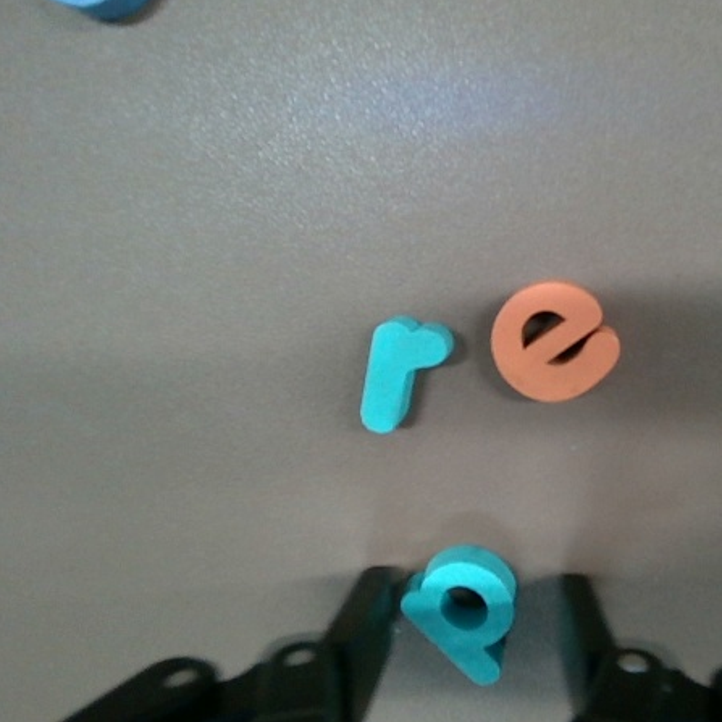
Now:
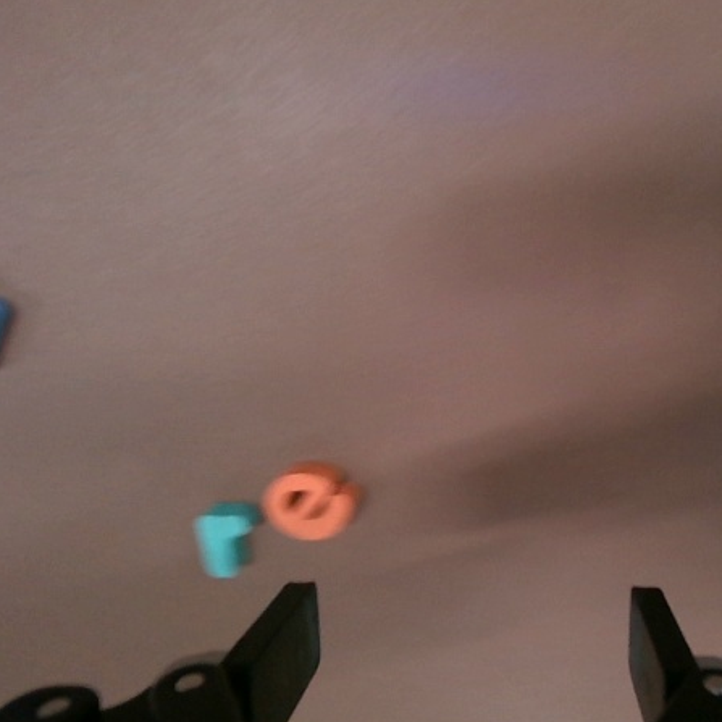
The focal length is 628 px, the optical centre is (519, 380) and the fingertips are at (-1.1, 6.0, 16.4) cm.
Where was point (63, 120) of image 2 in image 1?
out of view
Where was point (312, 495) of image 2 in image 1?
[563, 323]
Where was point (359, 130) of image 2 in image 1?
out of view
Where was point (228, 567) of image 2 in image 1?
[391, 418]
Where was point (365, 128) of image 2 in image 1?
out of view
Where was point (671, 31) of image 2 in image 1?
out of view
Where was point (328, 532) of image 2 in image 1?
[565, 390]
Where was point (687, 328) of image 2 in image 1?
out of view
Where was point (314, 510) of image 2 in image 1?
[562, 349]
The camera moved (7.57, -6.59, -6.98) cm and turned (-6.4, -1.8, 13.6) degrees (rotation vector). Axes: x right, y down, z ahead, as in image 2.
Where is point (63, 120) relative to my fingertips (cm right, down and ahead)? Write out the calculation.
In image 1: out of view, so can't triangulate
Depth by eye ~ 17.0 cm
Right of the camera ~ -12.5 cm
Down from the camera ~ -7.1 cm
From the fingertips = (right, down, depth) - fingertips = (-12.5, -7.1, 17.0) - (-1.1, 6.0, 16.4) = (-11.4, -13.1, 0.6) cm
Between the fingers? no
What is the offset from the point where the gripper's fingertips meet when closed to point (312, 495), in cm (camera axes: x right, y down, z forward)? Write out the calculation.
In image 1: (563, 323)
Lens distortion: small
With the camera's turn undone = (563, 323) rotated by (6.4, 1.8, -13.6) degrees = (560, 240)
Shift in y = 240 - 495 = -255 px
Pixels from centre = 240 - 380 = -140 px
Depth = (focal length * move down - pixels from centre * move ahead) / shift = (628 * (-6.59) - (-140) * (-6.98)) / (-255) = (-4138.52 - 977.2) / (-255) = -5115.72 / (-255) = 20.1 cm
Right of the camera = (x - centre x) * depth / focal length = (312 - 519) * 20.1 / 628 = -6.6 cm
Down from the camera = (y - centre y) * depth / focal length = (495 - 380) * 20.1 / 628 = 3.7 cm
From the fingertips = (right, down, depth) - fingertips = (-6.6, 3.7, 20.1) - (-1.1, 6.0, 16.4) = (-5.5, -2.3, 3.7) cm
Between the fingers? no
